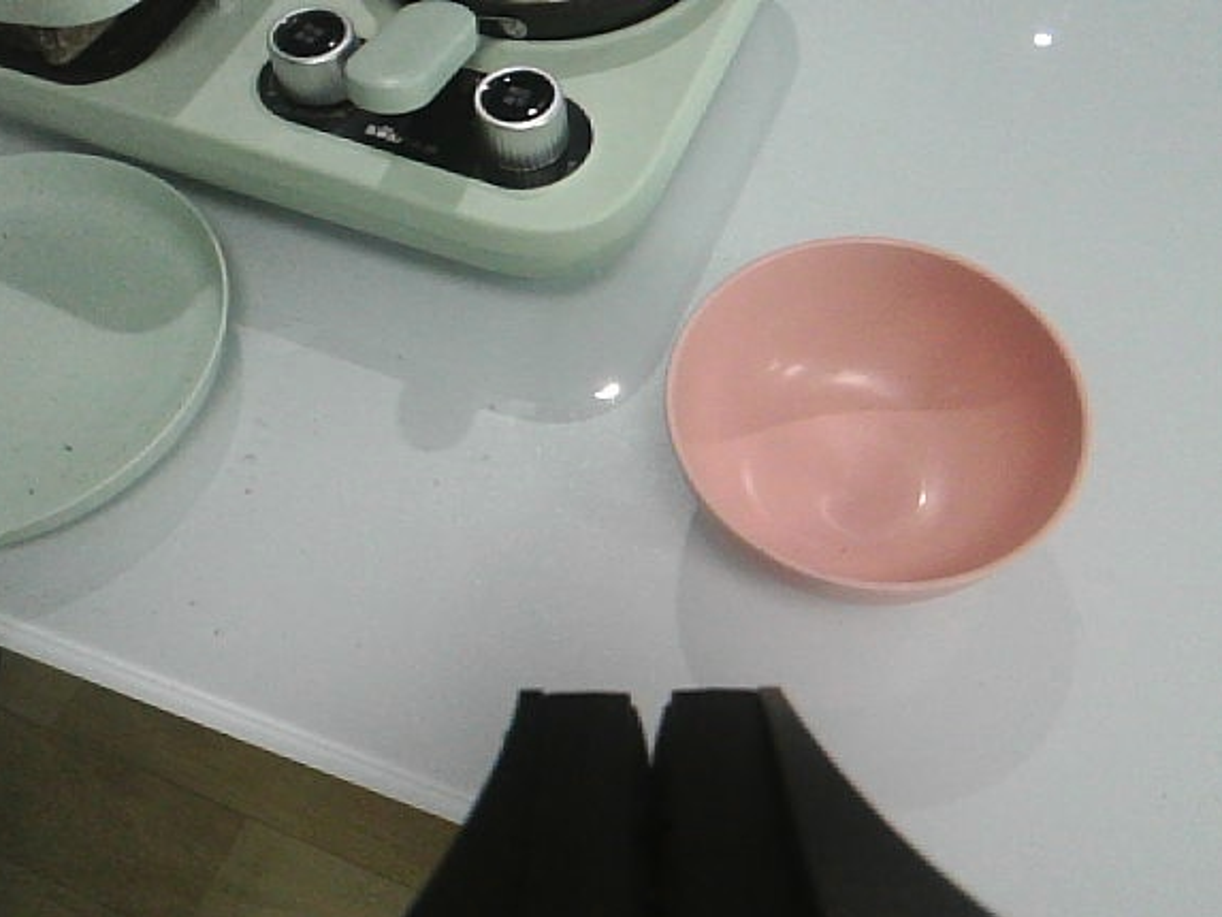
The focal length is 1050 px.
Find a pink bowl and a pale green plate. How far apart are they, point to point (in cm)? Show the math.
Pink bowl: at (877, 414), depth ≈ 38.8 cm
Pale green plate: at (90, 271), depth ≈ 43.6 cm
Difference in the image plane ≈ 32.0 cm
Depth difference = 43.6 - 38.8 = 4.8 cm
Distance = √(difference in the image plane² + depth difference²) = √(32.0² + 4.8²) = 32.4 cm
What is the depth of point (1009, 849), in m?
0.329
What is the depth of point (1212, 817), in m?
0.333
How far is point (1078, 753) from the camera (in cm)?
34.3
